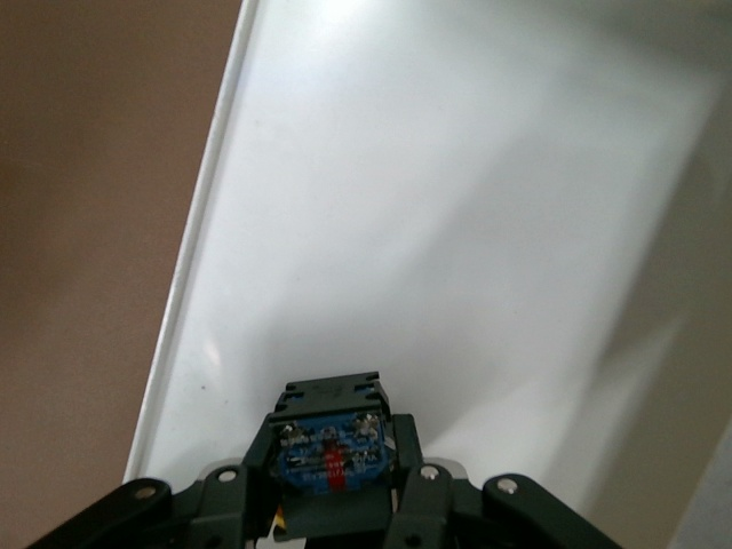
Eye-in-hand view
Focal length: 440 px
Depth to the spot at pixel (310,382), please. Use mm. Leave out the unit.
159
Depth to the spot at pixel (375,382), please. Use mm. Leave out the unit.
153
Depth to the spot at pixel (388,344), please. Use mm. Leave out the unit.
163
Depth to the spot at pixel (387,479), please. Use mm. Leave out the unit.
128
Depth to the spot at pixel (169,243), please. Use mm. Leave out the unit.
285
